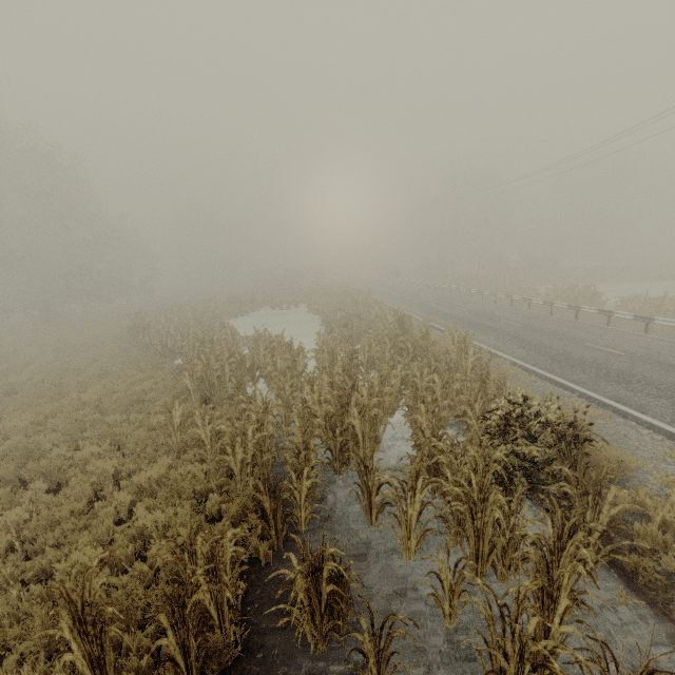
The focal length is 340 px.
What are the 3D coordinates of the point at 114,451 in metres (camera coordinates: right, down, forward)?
(-6.05, 3.10, 9.15)

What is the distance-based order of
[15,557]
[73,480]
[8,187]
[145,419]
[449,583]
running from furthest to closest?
[8,187]
[145,419]
[73,480]
[15,557]
[449,583]

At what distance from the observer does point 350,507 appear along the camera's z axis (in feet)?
21.9

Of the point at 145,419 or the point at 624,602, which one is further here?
the point at 145,419

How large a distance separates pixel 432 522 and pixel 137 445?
24.0 ft

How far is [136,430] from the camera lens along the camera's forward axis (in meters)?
9.51

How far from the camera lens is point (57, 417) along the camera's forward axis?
11242 millimetres

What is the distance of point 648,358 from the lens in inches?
472

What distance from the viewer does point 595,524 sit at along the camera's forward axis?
4168 mm

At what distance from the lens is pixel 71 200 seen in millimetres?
31906

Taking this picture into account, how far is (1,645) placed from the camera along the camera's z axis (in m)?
4.52

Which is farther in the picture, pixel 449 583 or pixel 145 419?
pixel 145 419

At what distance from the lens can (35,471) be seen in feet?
24.7

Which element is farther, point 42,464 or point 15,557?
point 42,464

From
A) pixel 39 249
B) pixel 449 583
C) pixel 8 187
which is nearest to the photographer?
pixel 449 583

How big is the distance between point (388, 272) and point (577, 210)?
95.8ft

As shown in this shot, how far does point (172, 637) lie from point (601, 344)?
1664 centimetres

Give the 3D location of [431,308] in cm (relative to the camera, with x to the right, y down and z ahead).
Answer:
(722, -222, 2583)

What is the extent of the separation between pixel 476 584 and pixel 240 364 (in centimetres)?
1046
